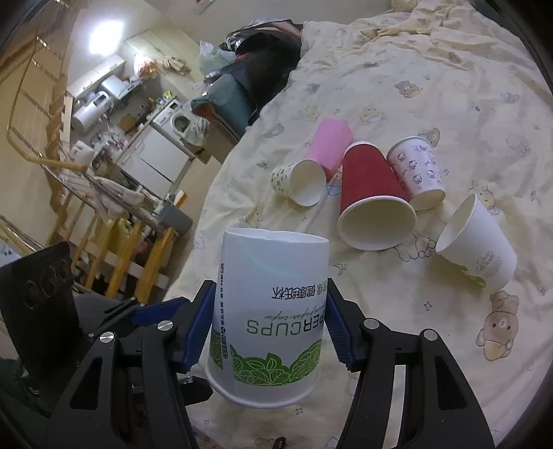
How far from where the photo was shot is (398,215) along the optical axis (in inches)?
7.19

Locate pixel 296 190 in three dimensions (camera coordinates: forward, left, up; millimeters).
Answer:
(302, -40, 57)

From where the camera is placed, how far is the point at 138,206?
1328 mm

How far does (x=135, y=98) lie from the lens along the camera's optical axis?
7.434 ft

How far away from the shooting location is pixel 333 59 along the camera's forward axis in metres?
0.547

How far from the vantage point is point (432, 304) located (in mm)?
157

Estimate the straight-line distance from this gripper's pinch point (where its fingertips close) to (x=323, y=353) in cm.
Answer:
13.0

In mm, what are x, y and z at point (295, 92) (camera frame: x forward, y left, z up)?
(500, -76, 380)

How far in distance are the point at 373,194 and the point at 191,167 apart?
8.900ft

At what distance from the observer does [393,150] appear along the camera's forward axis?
0.217m

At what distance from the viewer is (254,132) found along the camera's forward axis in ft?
1.621

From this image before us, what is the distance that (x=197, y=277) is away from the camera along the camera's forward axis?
0.340 meters

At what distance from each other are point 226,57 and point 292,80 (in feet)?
2.144

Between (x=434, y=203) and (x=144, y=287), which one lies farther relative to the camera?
(x=144, y=287)

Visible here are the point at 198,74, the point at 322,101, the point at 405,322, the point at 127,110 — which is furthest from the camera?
the point at 198,74

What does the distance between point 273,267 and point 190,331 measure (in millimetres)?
43

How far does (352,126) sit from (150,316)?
429mm

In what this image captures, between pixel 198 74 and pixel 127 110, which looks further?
pixel 198 74

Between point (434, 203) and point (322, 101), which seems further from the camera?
point (322, 101)

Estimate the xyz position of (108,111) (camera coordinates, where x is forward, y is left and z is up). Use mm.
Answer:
(1904, 2142, 1587)

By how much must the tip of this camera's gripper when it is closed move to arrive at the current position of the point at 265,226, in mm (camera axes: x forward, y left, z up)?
(229, 5, 41)

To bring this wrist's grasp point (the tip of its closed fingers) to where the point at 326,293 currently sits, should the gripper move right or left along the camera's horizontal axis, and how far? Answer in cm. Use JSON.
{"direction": "right", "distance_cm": 2.7}

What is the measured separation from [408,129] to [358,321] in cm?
34.3

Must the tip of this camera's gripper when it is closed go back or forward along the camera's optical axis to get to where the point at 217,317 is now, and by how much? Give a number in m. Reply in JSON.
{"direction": "back", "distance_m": 0.041}

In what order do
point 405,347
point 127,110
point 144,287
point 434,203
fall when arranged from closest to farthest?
point 405,347, point 434,203, point 144,287, point 127,110

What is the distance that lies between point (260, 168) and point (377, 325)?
0.380 metres

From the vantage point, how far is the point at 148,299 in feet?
4.514
